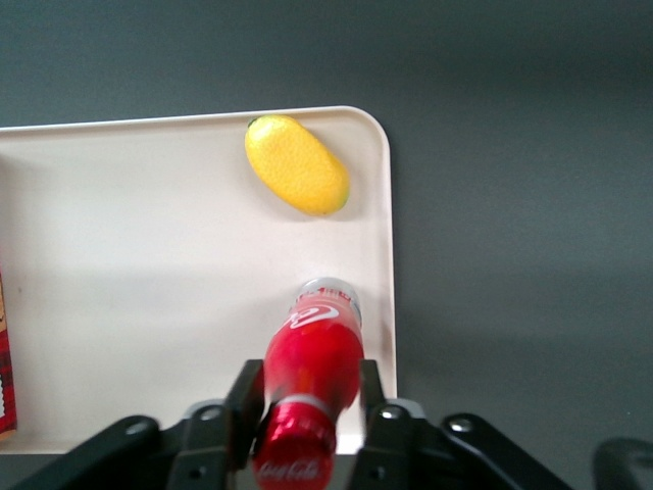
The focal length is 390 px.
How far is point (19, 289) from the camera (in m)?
0.323
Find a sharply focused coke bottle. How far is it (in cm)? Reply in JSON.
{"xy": [313, 356], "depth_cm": 16.0}
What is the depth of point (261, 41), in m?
0.297
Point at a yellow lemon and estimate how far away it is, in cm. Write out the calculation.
Location: (296, 165)
Endpoints: (251, 121), (339, 209)
Apparent size = √((339 - 251)² + (209 - 121)²) = 124 px
True size ≈ 8.4 cm
Depth = focal length × true size / apparent size = 390 × 8.4 / 124 = 26.4 cm
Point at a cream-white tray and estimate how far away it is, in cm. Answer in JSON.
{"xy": [155, 264], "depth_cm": 31.7}
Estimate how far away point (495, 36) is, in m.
0.287
